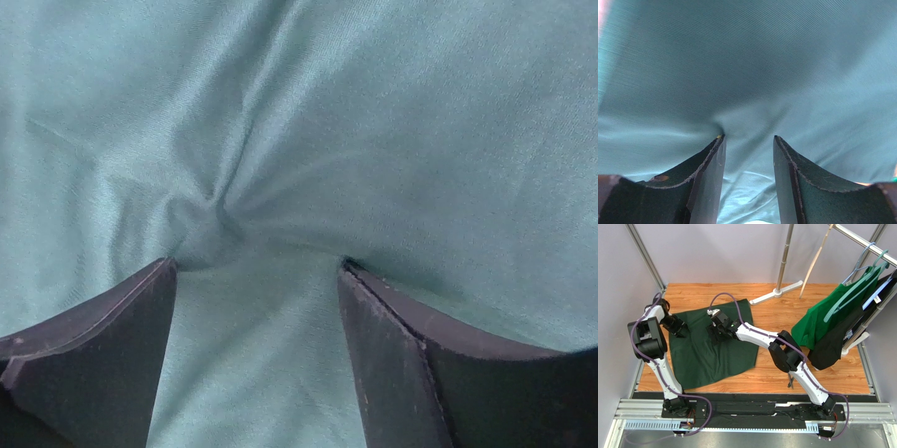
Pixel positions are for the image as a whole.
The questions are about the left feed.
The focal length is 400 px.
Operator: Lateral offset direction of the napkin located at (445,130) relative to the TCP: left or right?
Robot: Right
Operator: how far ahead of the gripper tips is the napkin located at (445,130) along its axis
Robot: Approximately 29 millimetres
